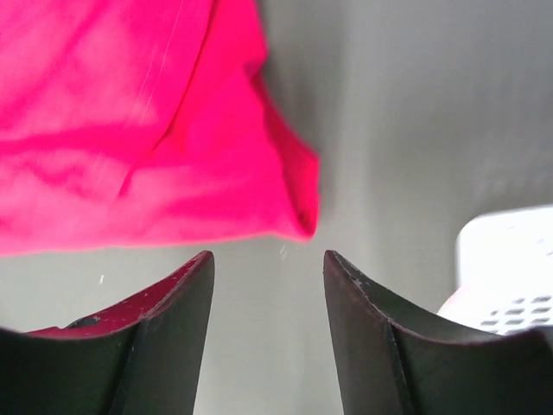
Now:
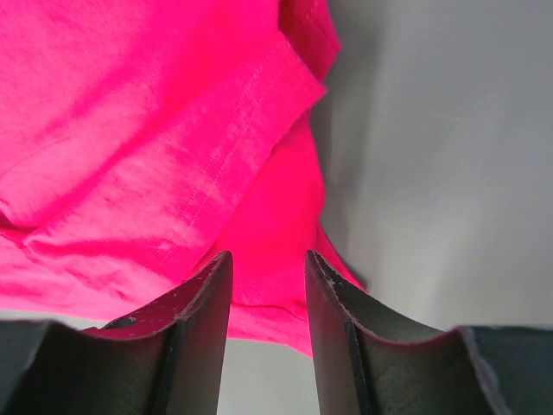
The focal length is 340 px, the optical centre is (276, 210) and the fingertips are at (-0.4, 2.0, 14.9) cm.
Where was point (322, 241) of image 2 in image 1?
[274, 117]
